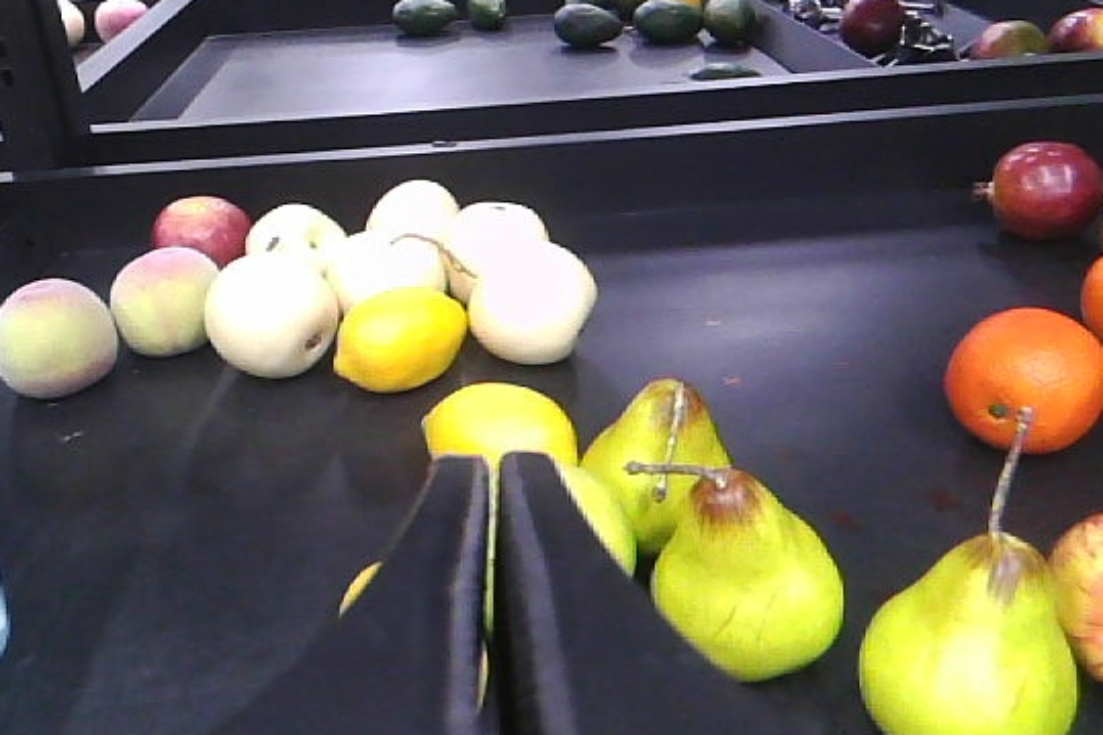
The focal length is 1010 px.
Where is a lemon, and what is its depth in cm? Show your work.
Location: (400, 336)
Opposite edges: (338, 339), (463, 339)
Size in pixels = 463 - 338 = 125 px
Physical size ≈ 8.1 cm
Depth = focal length * physical size / size in pixels = 1010 * 8.1 / 125 = 65.4 cm
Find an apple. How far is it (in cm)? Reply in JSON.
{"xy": [1095, 561], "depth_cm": 40.3}
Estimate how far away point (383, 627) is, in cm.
7.9
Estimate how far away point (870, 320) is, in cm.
70.5
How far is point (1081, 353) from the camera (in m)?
0.533
